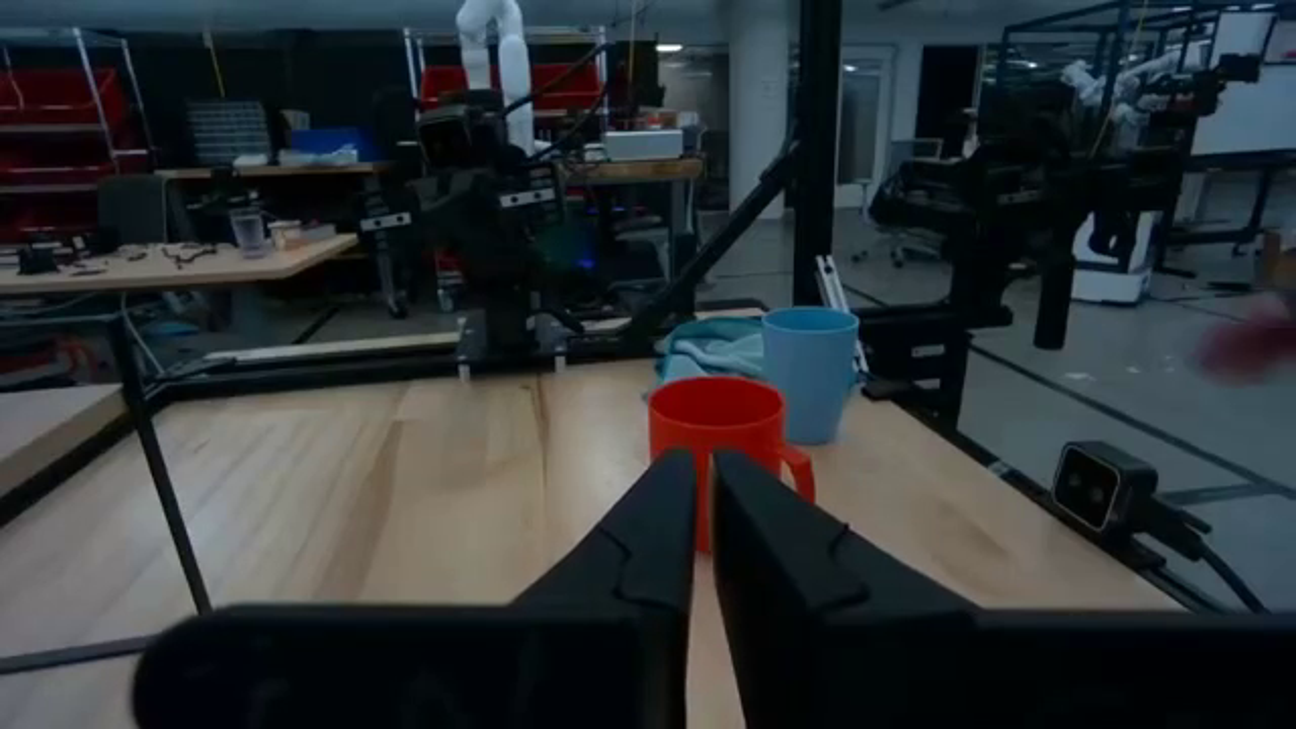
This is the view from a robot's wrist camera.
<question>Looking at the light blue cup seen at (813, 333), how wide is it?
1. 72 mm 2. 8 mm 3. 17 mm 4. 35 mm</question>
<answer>1</answer>
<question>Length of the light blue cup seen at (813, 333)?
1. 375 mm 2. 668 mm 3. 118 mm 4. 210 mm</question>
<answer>3</answer>
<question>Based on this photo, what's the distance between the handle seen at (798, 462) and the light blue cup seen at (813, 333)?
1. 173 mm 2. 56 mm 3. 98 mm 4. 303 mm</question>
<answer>1</answer>
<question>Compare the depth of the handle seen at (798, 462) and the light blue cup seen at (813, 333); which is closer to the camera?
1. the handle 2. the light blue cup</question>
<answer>1</answer>
